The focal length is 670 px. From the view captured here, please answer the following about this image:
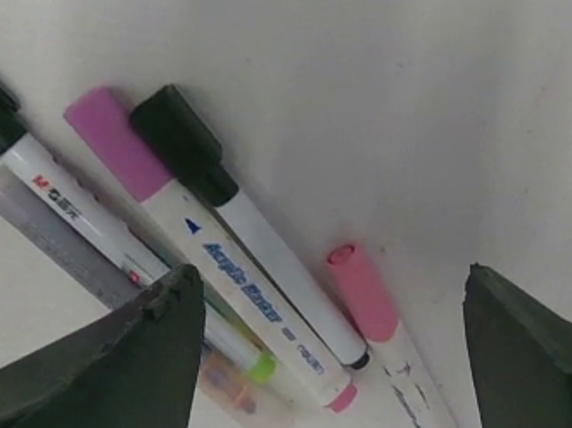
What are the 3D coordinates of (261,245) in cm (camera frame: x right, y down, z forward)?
(-0.7, 0.9, 19.3)

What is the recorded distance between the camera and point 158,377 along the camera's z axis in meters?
0.111

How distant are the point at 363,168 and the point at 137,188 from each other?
63mm

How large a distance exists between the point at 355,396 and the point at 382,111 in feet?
0.301

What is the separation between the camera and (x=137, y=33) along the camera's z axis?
175mm

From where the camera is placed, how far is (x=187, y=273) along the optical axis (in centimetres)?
14.2

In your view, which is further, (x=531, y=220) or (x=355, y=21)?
(x=531, y=220)

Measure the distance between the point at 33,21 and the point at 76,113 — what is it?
0.083 feet

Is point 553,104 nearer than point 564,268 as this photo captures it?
Yes

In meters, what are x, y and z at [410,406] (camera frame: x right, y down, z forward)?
(0.041, 0.063, 0.218)

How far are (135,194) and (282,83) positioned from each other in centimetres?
4.9

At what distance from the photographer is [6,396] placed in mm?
81

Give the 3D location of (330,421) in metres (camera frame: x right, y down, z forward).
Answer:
(0.016, 0.070, 0.229)

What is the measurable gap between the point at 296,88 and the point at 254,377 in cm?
8.9

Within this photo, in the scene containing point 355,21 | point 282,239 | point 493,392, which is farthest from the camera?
point 282,239

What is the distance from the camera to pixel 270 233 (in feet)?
0.636

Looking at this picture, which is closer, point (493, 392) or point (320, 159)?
point (493, 392)

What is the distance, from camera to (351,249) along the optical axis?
20.1 centimetres

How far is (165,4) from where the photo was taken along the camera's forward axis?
0.567 feet

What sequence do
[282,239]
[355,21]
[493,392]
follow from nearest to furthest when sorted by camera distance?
[493,392], [355,21], [282,239]

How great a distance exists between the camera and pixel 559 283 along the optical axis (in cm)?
21.2

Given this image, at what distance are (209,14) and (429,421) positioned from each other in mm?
145

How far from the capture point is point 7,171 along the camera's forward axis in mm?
181
